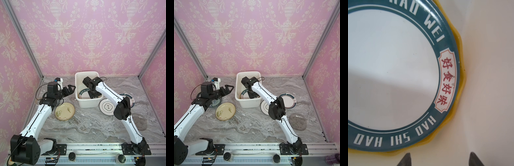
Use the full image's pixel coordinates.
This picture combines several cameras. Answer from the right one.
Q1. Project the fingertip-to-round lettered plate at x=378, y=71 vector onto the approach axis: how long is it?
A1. around 6.6 centimetres

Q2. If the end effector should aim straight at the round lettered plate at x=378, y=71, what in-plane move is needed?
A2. 6.9 centimetres to the left; 5.3 centimetres up

